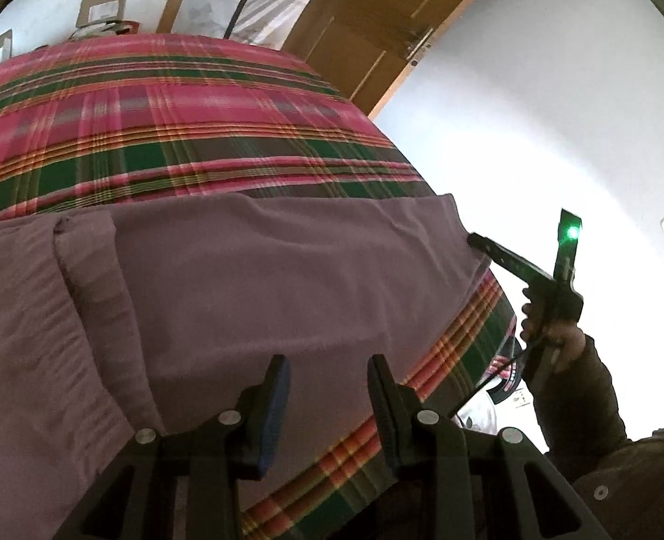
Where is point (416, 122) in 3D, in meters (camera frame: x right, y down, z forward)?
(0.395, -0.701, 1.185)

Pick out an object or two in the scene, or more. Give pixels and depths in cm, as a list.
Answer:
- plaid bedspread [169, 123]: 21.8 cm

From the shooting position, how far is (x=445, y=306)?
0.254 meters

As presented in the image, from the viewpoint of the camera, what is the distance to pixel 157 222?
0.485 ft

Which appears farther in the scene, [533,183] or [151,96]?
[533,183]

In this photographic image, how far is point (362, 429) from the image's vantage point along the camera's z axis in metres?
0.155

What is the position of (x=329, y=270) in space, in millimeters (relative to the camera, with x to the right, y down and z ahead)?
(-1, 1, 203)

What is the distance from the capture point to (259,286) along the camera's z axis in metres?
0.168

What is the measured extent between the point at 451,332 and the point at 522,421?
1.313 m

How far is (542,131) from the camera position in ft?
2.608

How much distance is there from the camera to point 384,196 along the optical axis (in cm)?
32.9

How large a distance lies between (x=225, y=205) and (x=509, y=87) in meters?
1.241

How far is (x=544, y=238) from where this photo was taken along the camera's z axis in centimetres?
92.1

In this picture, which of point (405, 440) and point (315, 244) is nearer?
point (405, 440)

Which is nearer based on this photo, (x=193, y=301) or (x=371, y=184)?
(x=193, y=301)

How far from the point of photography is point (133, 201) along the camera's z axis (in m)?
0.159

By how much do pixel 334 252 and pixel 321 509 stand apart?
0.174 m

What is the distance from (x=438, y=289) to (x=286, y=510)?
224mm
